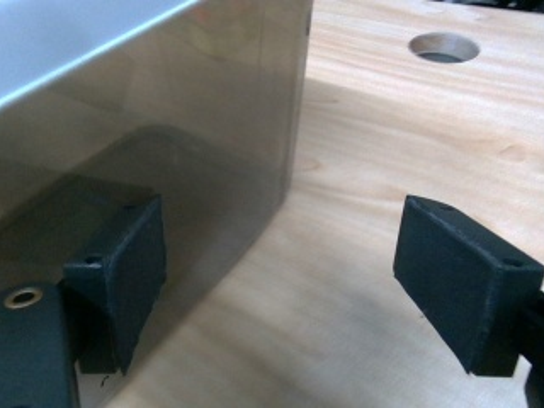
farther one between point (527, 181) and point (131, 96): point (527, 181)
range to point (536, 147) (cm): 21
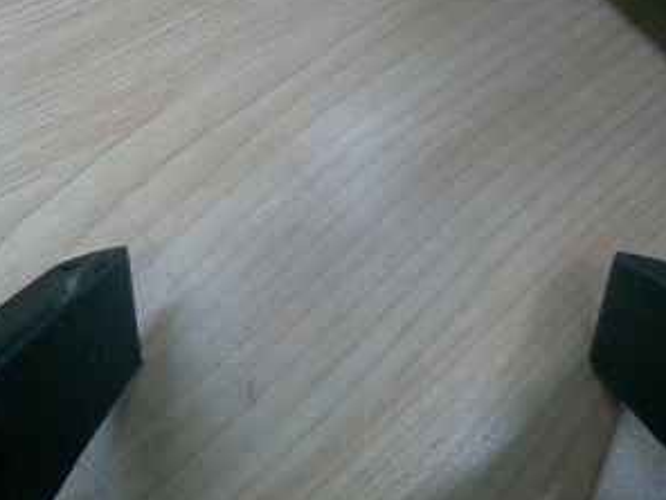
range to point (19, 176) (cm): 11
